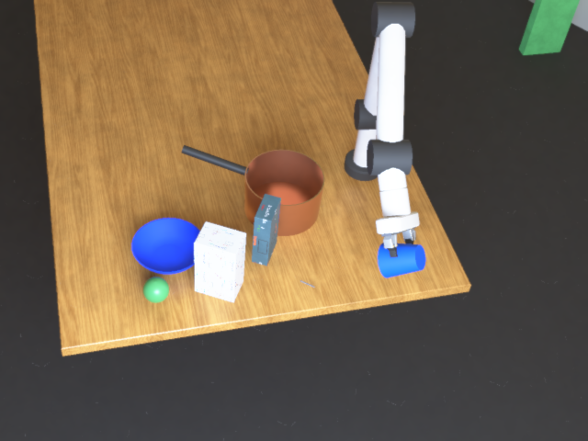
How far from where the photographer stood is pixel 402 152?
1808mm

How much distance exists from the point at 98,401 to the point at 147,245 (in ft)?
2.222

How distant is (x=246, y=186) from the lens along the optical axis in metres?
2.057

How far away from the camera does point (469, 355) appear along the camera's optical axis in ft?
8.781

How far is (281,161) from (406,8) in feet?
1.696

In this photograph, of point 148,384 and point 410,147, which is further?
point 148,384

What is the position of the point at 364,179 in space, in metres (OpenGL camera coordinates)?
(0.190, 0.110, -2.246)

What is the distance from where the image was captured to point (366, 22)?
390.2 cm

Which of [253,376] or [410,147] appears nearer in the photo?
[410,147]

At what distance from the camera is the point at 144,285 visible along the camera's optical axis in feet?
6.236

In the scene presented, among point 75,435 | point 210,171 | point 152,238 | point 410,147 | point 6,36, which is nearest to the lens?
point 410,147

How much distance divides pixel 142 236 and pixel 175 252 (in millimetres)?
88

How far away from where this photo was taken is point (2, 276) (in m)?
2.738

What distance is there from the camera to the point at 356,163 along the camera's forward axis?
7.373ft

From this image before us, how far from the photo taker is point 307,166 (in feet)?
7.077

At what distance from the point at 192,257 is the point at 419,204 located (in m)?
0.627

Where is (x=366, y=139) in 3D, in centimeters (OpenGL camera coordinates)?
(18.8, 21.2, -217.0)
